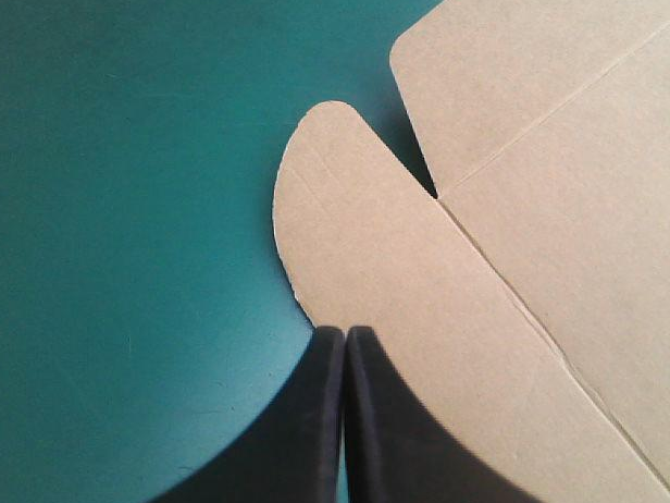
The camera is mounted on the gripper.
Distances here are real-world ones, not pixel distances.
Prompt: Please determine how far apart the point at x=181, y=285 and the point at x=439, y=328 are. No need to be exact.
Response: 15 cm

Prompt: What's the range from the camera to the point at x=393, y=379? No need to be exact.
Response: 10 cm

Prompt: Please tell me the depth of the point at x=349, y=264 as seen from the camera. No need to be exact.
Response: 30 cm

